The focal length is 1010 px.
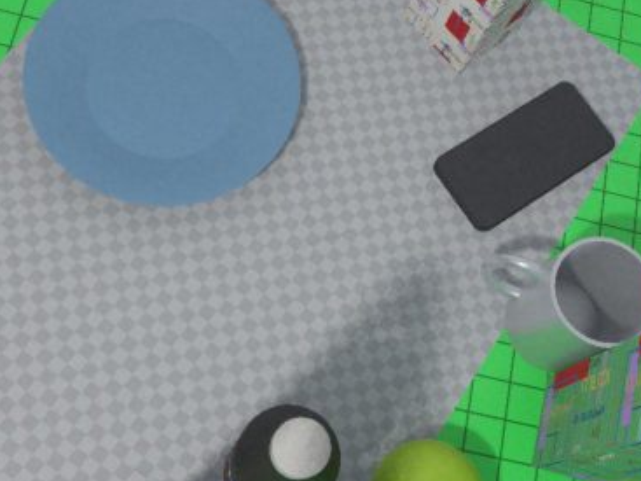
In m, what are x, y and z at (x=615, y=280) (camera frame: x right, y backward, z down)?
(0.208, -0.709, 0.028)

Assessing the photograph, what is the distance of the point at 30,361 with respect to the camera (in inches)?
27.02

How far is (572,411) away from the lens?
26.22 inches

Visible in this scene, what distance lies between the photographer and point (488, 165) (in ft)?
2.527

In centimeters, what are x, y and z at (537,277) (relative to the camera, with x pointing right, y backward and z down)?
(14.4, -67.2, 2.4)

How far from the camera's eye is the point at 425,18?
30.93 inches

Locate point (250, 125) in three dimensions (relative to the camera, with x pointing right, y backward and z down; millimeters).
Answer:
(-52, -750, -86)

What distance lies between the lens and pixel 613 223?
30.79 inches

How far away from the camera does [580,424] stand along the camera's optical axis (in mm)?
644

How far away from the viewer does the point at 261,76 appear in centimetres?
76.2

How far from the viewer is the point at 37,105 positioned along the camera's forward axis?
0.720 metres

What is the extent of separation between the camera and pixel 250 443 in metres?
0.553
